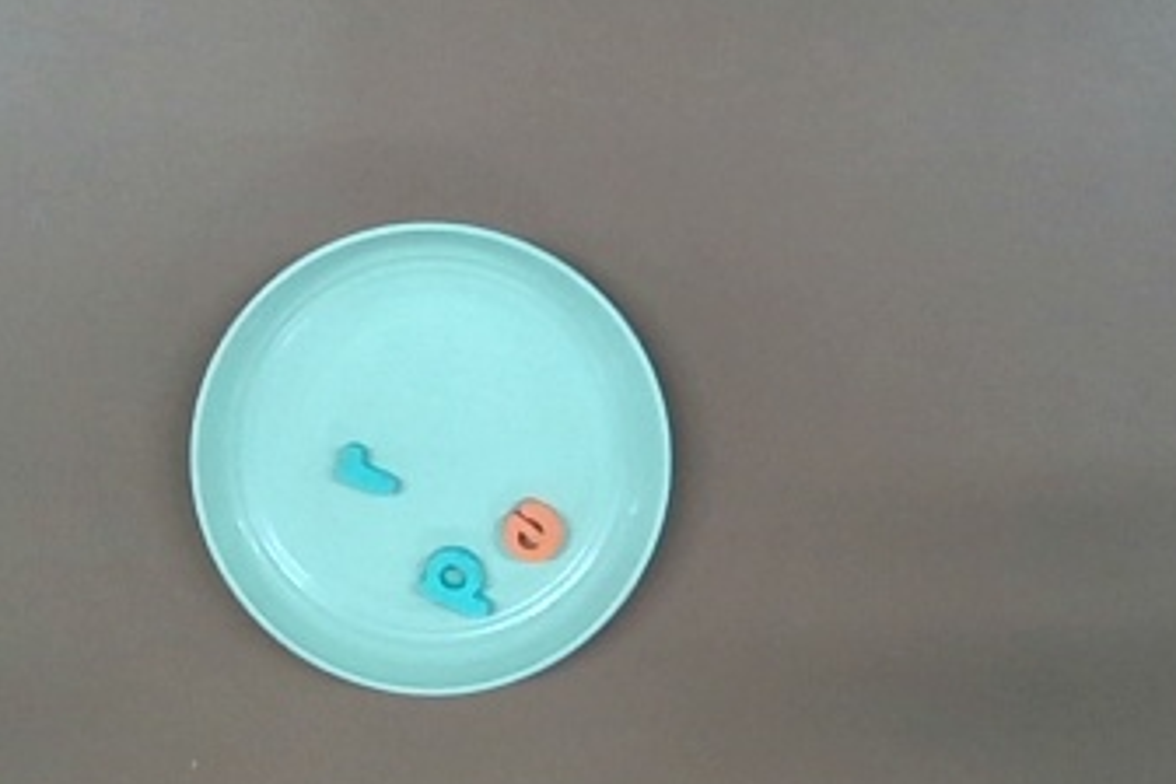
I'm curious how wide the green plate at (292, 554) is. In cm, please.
I'd put it at 20.1 cm.
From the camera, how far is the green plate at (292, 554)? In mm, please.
The green plate at (292, 554) sits about 584 mm away.
